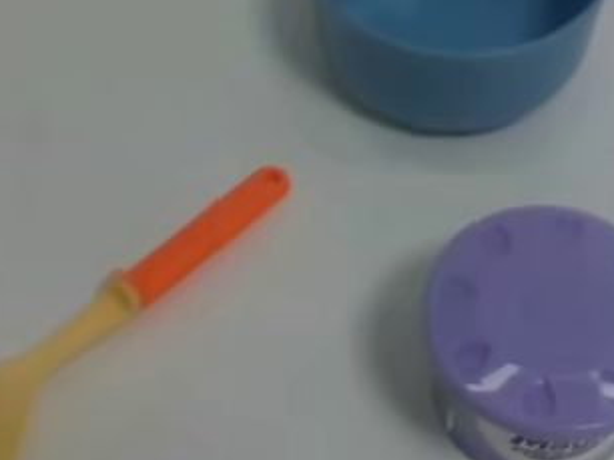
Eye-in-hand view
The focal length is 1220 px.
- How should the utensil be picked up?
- Grip it by its orange handle, keeping the yellow end free.
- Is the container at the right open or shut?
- Shut, with its lid on
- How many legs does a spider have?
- A spider has eight legs.
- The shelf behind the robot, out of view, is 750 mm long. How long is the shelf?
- 750 mm
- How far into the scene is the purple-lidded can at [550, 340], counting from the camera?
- The camera is 35.0 centimetres from the purple-lidded can at [550, 340].
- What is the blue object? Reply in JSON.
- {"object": "bowl"}
